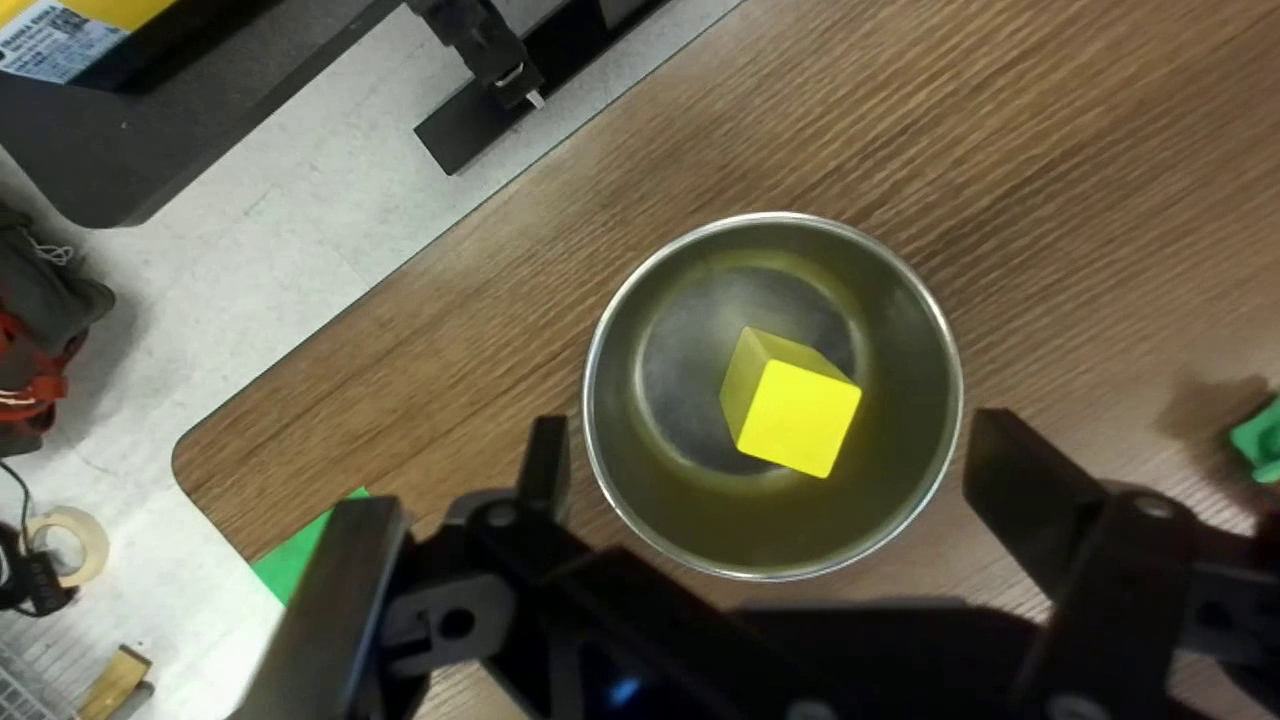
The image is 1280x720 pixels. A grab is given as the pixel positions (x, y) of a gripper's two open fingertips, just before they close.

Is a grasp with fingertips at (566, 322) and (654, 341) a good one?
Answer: Yes

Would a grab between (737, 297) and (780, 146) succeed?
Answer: Yes

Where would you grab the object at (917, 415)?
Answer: [[737, 283], [792, 176]]

